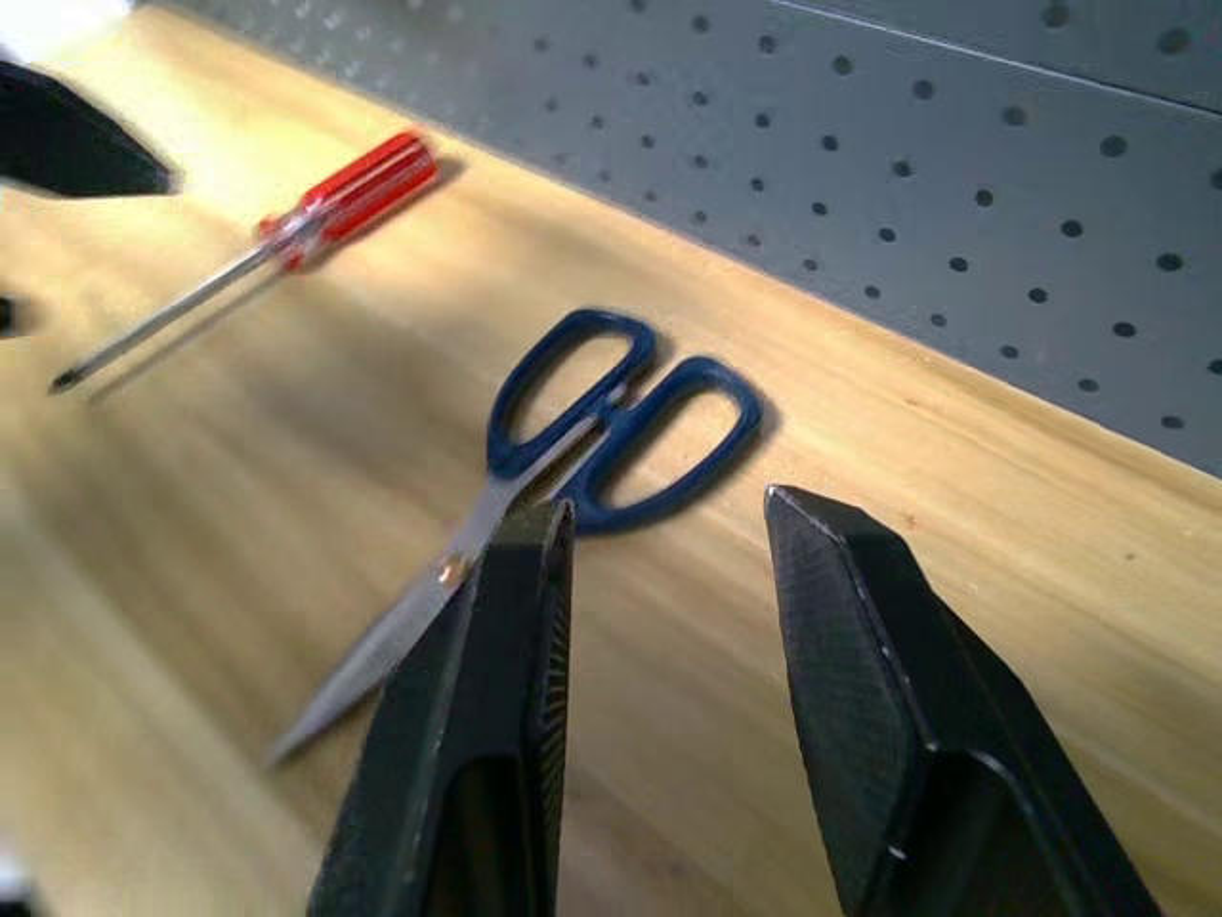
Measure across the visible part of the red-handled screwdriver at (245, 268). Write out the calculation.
Actual size ≈ 18.6 cm
Endpoints: (53, 393), (428, 150)
Size in pixels = √((428 − 53)² + (393 − 150)²) = 447 px
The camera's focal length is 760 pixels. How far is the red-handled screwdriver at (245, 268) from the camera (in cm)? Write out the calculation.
Depth = focal length × actual size ÷ size in pixels = 760 × 18.6 ÷ 447 = 31.6 cm
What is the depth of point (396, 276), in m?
0.316
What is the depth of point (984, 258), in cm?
23.7
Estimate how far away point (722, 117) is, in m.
0.268
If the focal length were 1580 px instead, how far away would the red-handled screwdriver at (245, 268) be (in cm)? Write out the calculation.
Depth = focal length × actual size ÷ size in pixels = 1580 × 18.6 ÷ 447 = 65.7 cm
